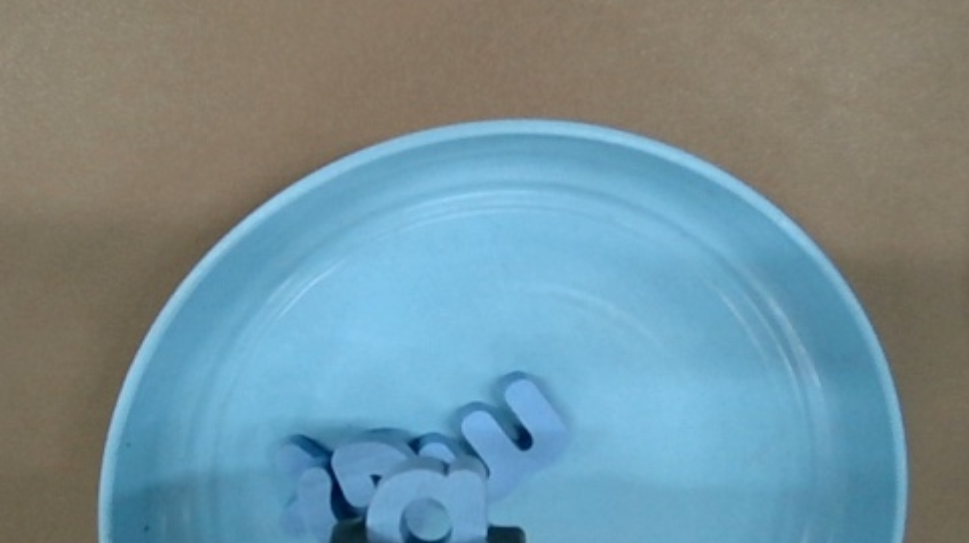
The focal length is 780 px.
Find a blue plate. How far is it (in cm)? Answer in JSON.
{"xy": [719, 505], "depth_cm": 21.5}
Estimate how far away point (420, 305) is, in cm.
19.8
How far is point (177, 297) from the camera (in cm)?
17.0
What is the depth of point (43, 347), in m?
0.20
